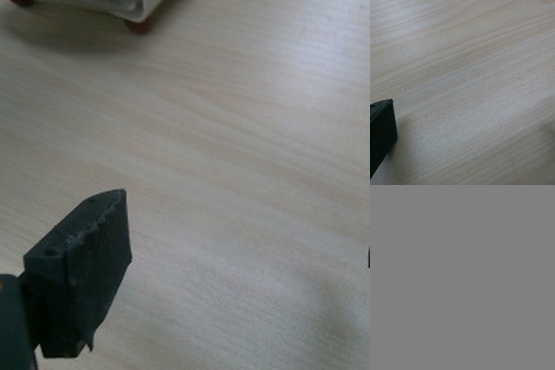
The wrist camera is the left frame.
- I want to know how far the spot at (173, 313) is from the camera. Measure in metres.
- I'd estimate 0.118 metres.
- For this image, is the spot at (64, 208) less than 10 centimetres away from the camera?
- no
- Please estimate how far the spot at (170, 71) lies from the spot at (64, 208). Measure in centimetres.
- ~9.5 centimetres
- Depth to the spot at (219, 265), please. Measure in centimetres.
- About 12.5 centimetres from the camera.
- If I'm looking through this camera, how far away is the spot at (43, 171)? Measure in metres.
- Looks like 0.159 metres.
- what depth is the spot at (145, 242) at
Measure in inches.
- I'd estimate 5.3 inches.
